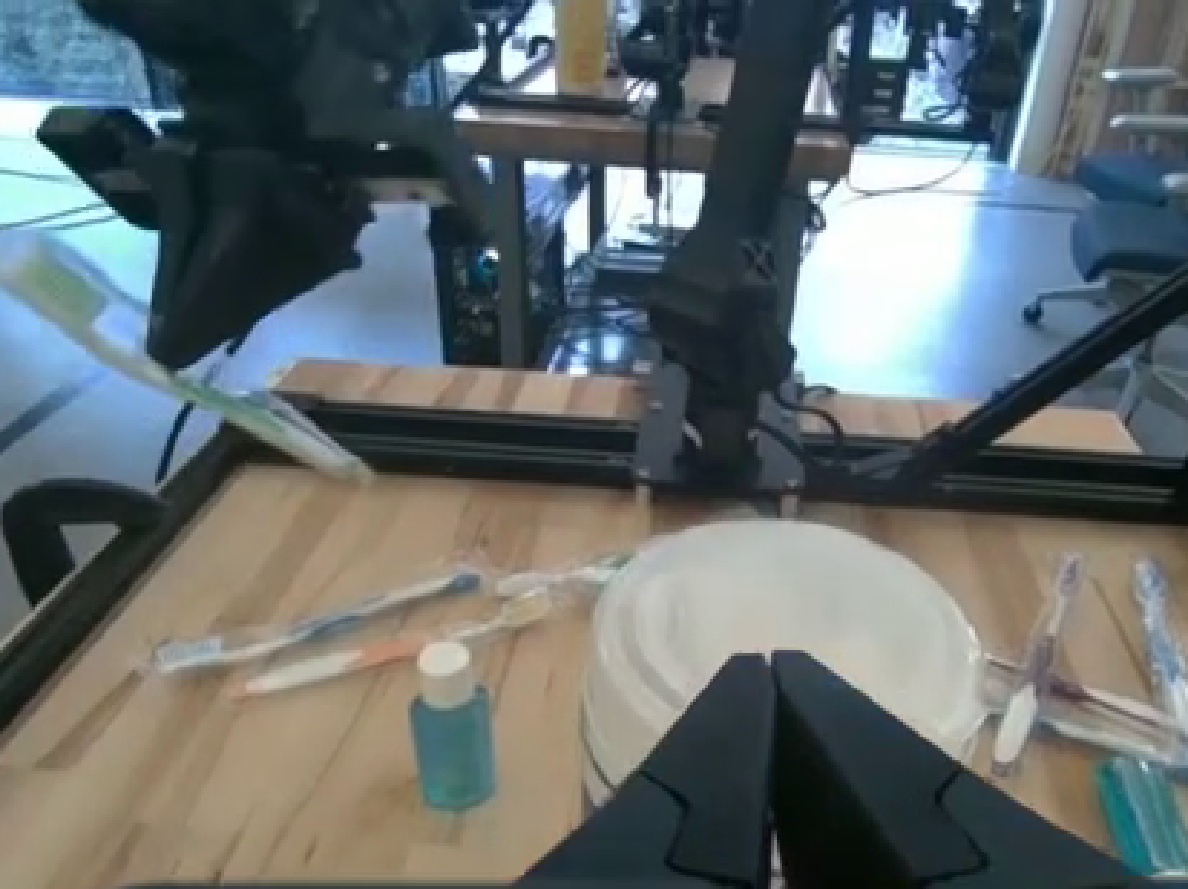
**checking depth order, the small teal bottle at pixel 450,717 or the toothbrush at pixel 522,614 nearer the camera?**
small teal bottle

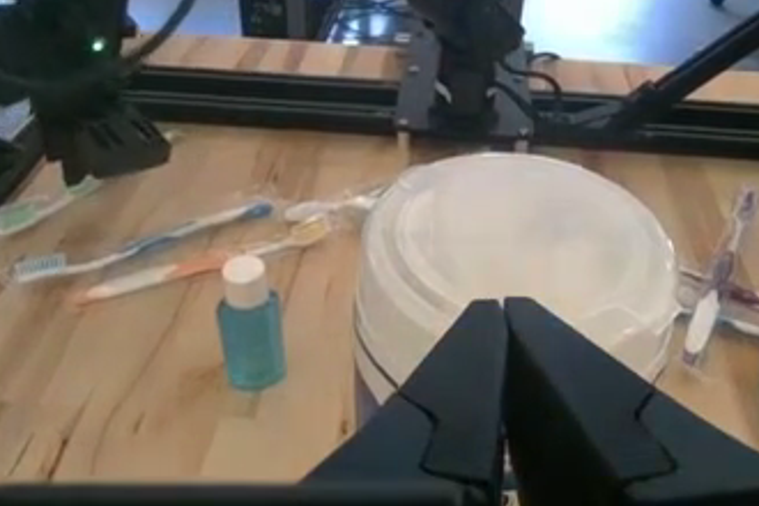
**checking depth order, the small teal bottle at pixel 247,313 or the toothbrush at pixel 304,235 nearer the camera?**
small teal bottle

